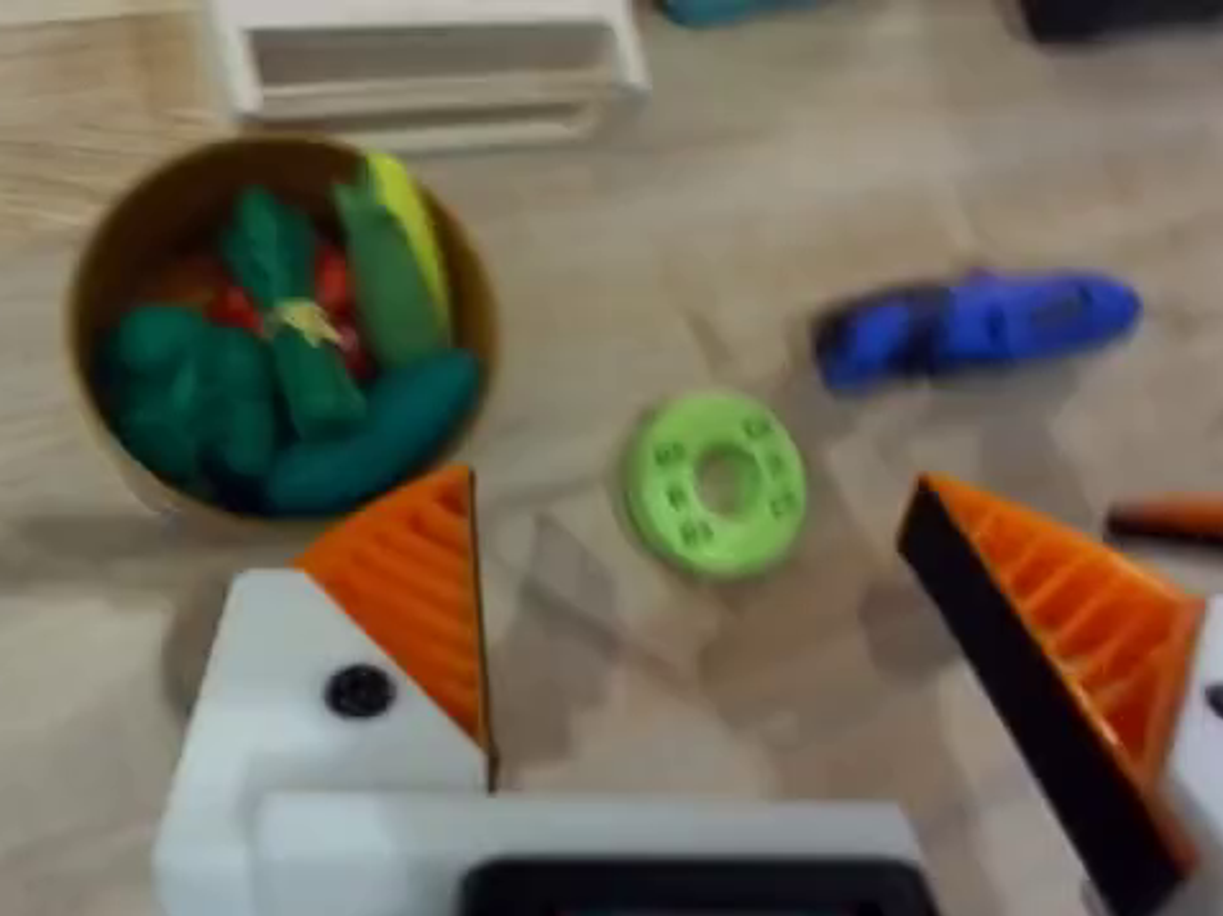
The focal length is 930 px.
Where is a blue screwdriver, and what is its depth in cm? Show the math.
Position in the image: (981, 326)
Edge pixels: (968, 275), (984, 368)
Size in the image = √((984 − 968)² + (368 − 275)²) = 94 px
Real size ≈ 5.0 cm
Depth = focal length × real size / size in the image = 930 × 5.0 / 94 = 49.5 cm
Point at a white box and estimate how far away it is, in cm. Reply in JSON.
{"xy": [426, 62], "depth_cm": 39.9}
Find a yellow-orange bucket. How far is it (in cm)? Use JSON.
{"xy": [121, 236], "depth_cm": 29.7}
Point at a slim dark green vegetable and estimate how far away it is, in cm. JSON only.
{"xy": [367, 441], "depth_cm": 31.4}
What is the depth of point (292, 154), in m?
0.318
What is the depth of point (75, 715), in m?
0.350
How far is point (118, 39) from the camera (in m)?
0.397
